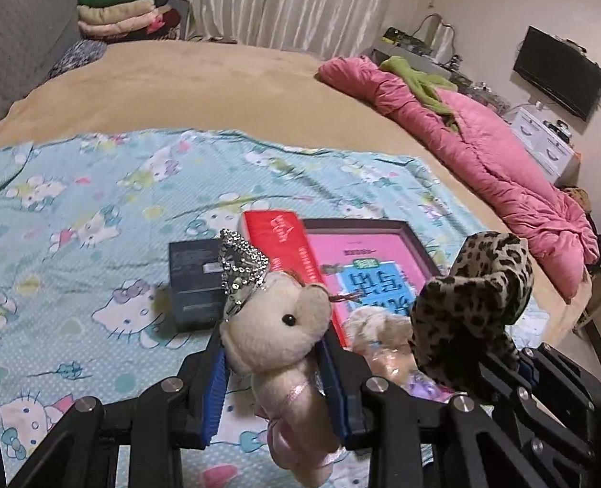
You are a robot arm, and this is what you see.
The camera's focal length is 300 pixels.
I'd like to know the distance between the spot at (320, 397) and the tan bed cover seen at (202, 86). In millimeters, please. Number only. 918
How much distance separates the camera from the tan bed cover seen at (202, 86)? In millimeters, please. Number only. 774
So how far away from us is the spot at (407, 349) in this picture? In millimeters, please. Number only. 279
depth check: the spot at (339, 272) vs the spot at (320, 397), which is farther spot at (339, 272)
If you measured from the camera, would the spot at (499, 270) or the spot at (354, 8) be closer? spot at (499, 270)
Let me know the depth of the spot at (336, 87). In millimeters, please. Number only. 1098
